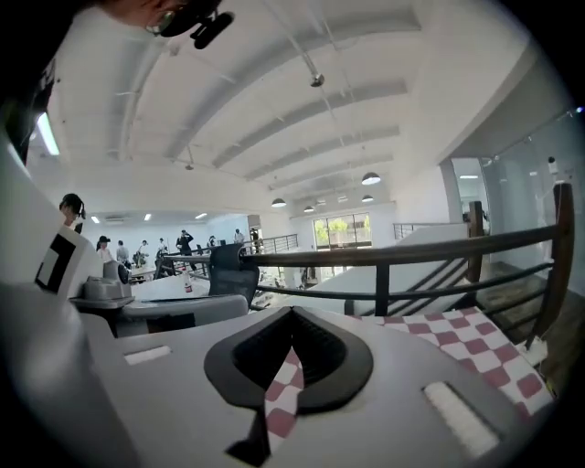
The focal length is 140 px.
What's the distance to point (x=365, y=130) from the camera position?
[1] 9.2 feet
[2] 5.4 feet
1
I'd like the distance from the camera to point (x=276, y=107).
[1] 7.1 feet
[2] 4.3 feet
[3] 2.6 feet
1
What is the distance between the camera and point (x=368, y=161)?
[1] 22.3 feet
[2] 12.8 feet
2
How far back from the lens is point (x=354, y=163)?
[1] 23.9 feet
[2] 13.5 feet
2
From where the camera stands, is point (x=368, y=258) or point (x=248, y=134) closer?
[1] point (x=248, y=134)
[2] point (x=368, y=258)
2
